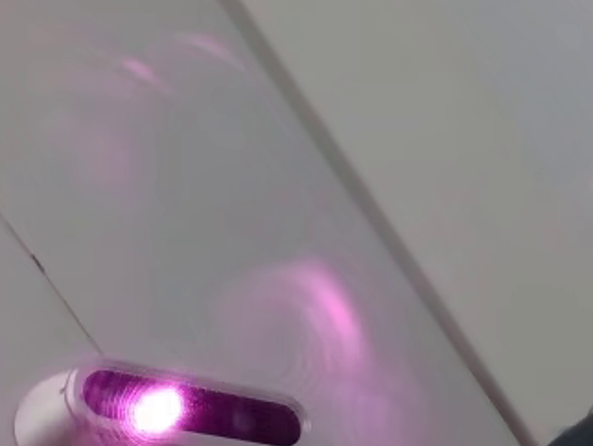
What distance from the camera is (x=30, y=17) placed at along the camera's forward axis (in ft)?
4.47

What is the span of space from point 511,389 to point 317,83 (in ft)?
1.45

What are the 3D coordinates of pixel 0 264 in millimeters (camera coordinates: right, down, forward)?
(-350, 50, 1356)

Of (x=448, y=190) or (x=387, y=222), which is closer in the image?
(x=448, y=190)

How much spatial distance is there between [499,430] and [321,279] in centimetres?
29.7

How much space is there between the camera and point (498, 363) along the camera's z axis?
1.34m

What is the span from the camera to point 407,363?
1.38 m

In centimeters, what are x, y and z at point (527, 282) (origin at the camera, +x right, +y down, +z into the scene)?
(23.2, 6.0, 110.5)

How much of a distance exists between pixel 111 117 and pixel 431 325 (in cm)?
46.6

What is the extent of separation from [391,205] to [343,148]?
9.5 cm

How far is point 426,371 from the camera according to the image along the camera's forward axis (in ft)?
4.52

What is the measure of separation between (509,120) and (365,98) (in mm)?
285

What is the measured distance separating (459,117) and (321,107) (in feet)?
1.15

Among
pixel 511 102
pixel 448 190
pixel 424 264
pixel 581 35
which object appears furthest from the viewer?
pixel 424 264

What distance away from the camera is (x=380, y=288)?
4.523 ft

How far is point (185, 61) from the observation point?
54.01 inches

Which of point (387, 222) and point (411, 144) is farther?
point (387, 222)

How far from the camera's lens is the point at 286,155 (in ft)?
4.51

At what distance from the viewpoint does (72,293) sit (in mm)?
1360

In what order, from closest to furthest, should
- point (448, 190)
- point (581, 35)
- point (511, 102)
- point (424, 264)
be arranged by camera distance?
1. point (581, 35)
2. point (511, 102)
3. point (448, 190)
4. point (424, 264)

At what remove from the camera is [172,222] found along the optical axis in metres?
1.37

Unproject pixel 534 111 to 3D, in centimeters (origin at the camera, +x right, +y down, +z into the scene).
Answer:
(18.9, -8.8, 87.9)

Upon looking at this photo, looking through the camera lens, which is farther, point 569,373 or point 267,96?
point 267,96
